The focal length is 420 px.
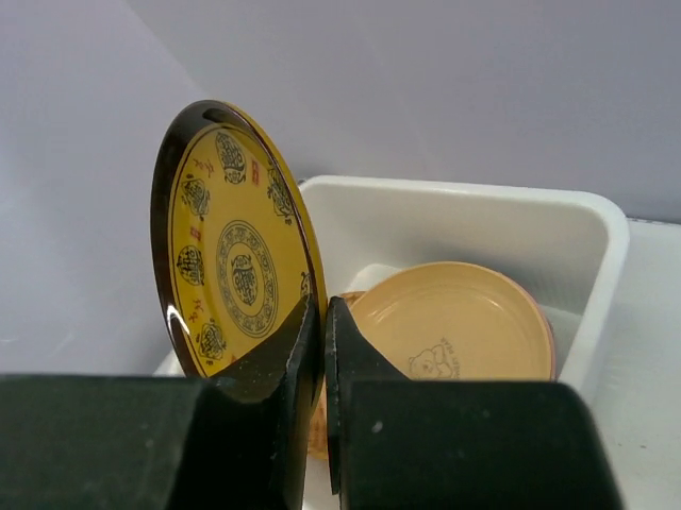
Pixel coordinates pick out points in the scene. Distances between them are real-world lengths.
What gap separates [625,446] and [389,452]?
1.274 ft

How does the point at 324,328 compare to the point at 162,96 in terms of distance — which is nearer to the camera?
the point at 324,328

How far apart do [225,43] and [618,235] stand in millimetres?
542

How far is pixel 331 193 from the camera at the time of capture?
0.47m

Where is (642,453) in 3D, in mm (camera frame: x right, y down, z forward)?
(230, 147, 315)

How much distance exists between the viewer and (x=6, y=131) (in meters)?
0.55

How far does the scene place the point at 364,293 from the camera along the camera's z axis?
421mm

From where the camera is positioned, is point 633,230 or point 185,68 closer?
point 633,230

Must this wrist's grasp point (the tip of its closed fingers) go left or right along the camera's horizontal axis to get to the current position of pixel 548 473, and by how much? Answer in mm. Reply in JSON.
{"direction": "right", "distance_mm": 21}

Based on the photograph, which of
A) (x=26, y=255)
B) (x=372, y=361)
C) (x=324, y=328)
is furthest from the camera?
(x=26, y=255)

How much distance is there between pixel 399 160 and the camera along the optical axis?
589 millimetres

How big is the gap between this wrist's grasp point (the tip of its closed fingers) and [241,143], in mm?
78

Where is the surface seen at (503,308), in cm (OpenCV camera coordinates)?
(13.6, 4.0, 34.7)

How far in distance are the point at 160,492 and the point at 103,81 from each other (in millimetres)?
732

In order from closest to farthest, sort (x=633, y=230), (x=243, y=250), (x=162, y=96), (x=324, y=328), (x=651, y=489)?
(x=324, y=328), (x=243, y=250), (x=651, y=489), (x=633, y=230), (x=162, y=96)

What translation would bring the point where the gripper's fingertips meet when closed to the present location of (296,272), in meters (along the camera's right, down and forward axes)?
(-0.011, -0.012, 0.011)

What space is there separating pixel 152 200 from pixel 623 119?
371mm

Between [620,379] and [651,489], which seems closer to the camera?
[651,489]

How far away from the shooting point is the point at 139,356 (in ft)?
2.39

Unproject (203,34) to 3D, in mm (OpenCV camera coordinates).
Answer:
(-193, -320, 581)

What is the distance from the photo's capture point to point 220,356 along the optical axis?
216 mm

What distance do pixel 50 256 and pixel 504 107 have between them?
643 millimetres

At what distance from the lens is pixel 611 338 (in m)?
0.37

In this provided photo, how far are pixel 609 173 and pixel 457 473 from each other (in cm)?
46.2

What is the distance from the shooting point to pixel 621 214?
0.26 metres

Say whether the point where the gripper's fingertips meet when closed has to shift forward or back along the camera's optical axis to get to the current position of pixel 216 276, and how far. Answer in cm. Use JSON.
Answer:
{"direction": "forward", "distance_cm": 6.5}

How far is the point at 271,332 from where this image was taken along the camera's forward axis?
0.598ft
